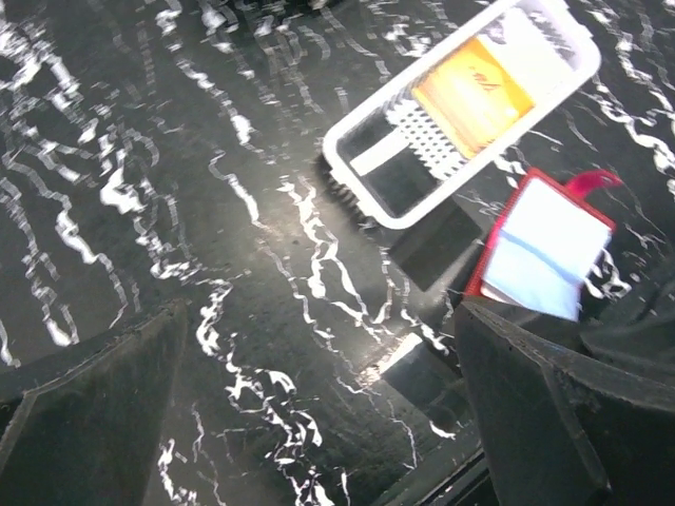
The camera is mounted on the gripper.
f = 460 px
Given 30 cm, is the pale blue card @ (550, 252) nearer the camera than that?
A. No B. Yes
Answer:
A.
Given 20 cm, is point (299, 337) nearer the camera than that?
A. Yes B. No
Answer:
B.
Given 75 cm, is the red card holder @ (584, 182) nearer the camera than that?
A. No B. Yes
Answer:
B.
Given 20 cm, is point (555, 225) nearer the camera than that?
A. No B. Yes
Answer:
A.
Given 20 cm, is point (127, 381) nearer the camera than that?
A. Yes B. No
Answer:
A.
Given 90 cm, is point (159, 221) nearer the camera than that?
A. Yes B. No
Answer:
A.
